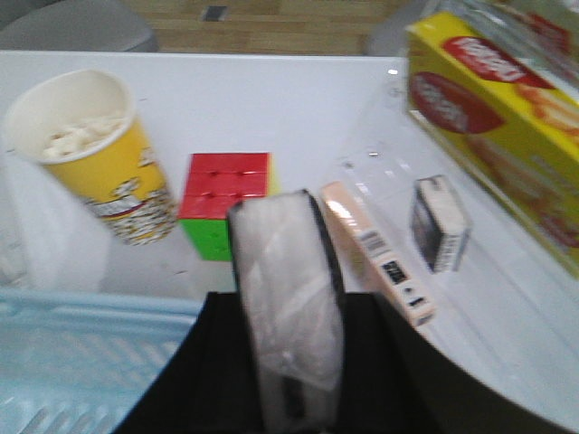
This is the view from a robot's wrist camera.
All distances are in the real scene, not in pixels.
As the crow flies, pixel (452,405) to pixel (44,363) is 0.384 meters.
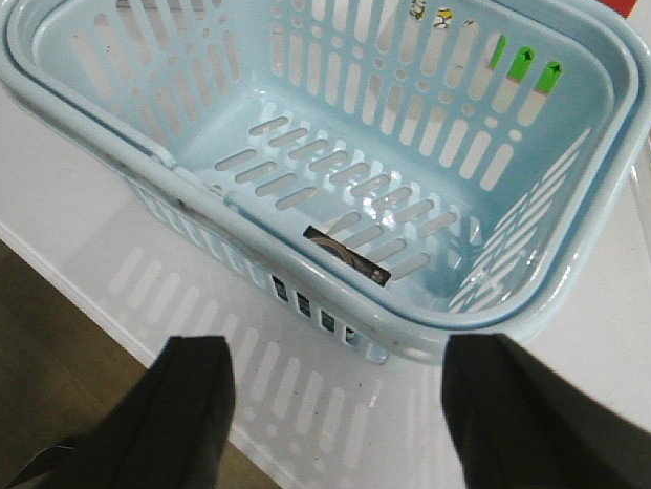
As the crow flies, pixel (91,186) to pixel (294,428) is 0.262 meters.
